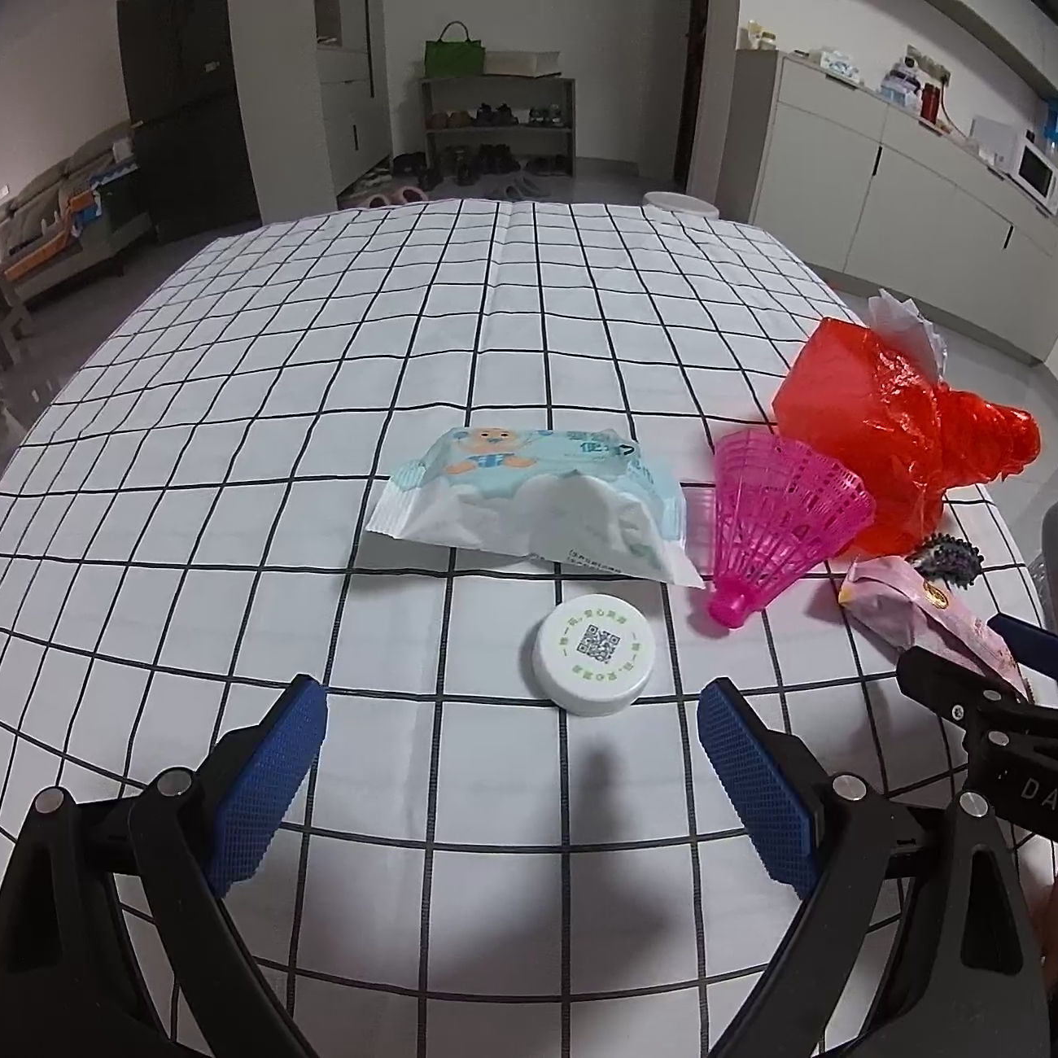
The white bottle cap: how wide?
Approximately 39 mm.
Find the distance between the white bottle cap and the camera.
Approximately 150 mm.
